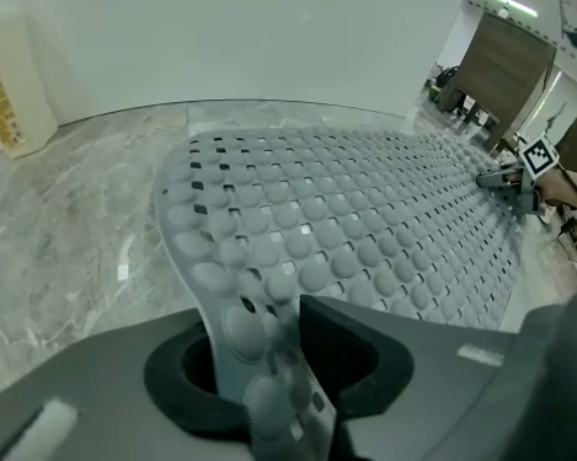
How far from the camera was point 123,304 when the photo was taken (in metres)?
0.10

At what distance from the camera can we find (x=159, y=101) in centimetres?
22.0

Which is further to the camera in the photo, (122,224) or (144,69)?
(144,69)

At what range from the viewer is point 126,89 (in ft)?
0.58

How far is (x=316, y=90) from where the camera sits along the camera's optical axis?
0.31 metres

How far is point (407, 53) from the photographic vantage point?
285mm

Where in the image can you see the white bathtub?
[254,5]

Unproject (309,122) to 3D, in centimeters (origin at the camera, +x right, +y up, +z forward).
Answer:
(3.6, 17.8, 27.6)

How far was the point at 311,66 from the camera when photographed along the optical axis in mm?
268

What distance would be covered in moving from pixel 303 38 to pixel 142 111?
0.29 metres

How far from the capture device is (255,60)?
0.750 feet

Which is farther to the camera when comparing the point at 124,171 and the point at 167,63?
the point at 167,63

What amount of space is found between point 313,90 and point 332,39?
0.10m

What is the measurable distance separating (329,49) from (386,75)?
7.12 inches

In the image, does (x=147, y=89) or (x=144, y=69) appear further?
(x=147, y=89)

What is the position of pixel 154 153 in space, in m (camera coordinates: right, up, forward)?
(-0.151, 0.085, 0.169)

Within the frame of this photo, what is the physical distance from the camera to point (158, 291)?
0.356ft

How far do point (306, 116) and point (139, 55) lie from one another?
0.29 m

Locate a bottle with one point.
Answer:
(7,84)
